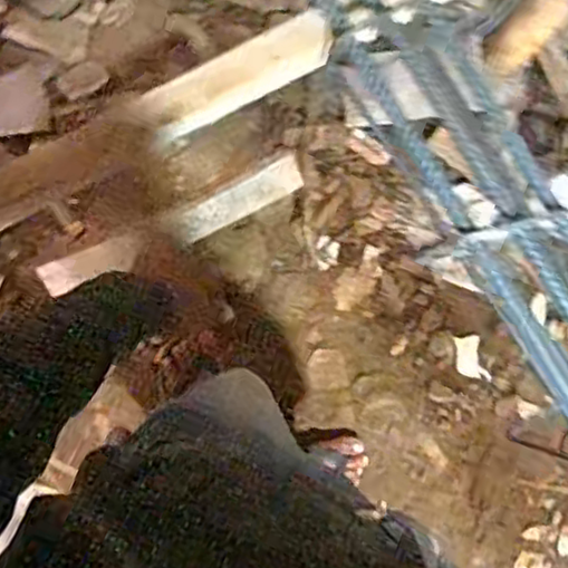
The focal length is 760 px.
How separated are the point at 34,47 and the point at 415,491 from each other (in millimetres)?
1125

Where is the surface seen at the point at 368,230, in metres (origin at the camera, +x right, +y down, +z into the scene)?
(0.162, -0.107, 1.474)

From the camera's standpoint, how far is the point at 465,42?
1454 mm

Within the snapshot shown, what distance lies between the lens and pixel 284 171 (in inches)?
40.09

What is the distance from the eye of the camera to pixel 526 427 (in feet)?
4.564

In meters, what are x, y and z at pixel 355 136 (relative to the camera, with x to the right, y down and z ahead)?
(0.141, -0.295, 1.491)

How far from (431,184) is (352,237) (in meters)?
0.191

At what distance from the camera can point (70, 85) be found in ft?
4.875

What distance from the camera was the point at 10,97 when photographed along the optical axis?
4.835 feet

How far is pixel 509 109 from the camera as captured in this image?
146.8cm

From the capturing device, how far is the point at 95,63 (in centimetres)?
149.8

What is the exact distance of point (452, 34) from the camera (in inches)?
57.20

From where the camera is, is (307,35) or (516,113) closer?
(307,35)

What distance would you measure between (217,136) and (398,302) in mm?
467

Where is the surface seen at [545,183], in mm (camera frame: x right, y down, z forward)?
(493, -194, 1454)

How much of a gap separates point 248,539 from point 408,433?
33.57 inches

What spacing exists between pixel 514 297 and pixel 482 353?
122 millimetres

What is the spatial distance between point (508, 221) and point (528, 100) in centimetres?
23.3

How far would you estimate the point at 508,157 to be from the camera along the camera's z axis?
1.478 m

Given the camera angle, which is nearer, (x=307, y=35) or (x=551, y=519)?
(x=307, y=35)

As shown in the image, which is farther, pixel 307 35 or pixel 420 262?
pixel 420 262
